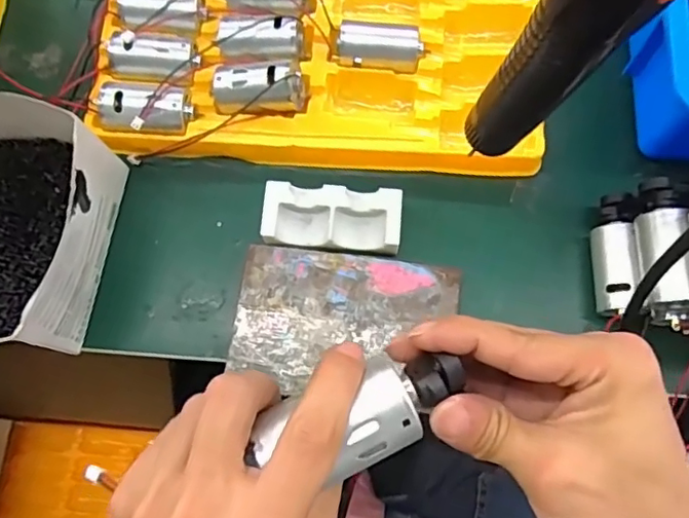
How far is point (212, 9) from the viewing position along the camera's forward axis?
17.92 inches

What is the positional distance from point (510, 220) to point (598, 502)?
10.14 inches

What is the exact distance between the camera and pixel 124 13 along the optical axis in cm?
43.8

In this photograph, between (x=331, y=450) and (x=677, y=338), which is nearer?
(x=331, y=450)

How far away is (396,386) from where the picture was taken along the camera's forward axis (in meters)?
0.212

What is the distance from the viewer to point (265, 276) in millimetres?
405

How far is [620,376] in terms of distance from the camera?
0.201 meters

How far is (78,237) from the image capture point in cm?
36.2

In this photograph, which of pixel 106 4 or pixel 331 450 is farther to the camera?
pixel 106 4

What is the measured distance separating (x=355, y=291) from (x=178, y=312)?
4.99 inches

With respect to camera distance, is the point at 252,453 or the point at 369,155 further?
the point at 369,155

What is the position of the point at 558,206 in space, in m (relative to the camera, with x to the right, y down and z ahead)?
(0.155, -0.038, 0.418)

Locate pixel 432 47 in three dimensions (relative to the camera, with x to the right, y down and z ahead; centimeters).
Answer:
(6.7, -15.9, 43.8)

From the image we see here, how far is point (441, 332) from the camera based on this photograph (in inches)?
8.41

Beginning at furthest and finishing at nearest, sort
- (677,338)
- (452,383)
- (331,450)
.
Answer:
1. (677,338)
2. (452,383)
3. (331,450)

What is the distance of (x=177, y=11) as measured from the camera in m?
0.435

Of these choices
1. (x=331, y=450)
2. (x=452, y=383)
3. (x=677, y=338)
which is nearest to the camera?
(x=331, y=450)

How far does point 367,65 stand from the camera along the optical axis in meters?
0.432

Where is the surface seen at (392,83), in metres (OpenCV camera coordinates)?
(0.037, -0.131, 0.438)

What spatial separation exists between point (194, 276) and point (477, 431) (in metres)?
0.260

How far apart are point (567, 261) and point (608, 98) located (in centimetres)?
13.3

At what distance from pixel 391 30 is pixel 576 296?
0.232 m

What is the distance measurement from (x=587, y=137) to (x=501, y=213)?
9.0 centimetres
